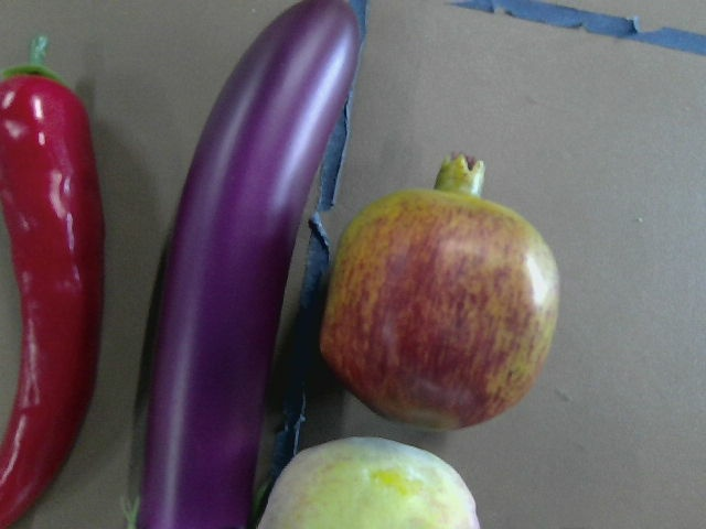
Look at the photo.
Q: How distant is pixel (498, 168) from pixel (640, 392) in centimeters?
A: 11.2 cm
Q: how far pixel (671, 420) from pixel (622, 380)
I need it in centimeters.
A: 2.7 cm
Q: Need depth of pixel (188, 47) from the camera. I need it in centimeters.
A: 21.0 cm
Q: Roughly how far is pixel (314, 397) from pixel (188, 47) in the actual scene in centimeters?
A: 15.2 cm
